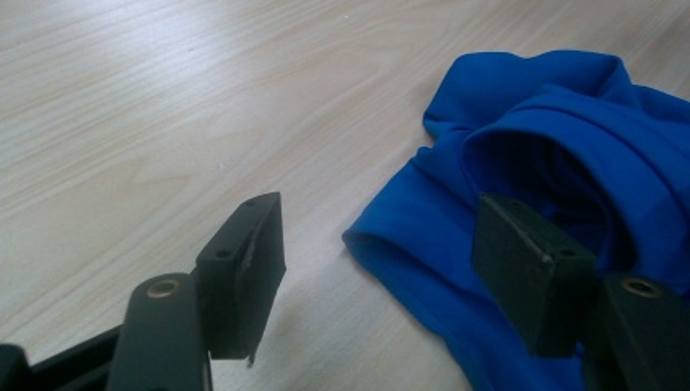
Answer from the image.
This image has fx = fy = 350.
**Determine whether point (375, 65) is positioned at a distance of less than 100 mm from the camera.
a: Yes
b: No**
b

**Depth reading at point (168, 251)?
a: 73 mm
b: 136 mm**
b

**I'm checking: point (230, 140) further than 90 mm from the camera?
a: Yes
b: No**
a

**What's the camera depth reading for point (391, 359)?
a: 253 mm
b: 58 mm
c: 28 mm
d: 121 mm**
d

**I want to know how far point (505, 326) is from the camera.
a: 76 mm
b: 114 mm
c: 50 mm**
b

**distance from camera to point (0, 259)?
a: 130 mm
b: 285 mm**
a

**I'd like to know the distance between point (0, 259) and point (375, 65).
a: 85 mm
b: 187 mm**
b

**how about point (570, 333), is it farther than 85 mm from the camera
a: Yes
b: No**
b

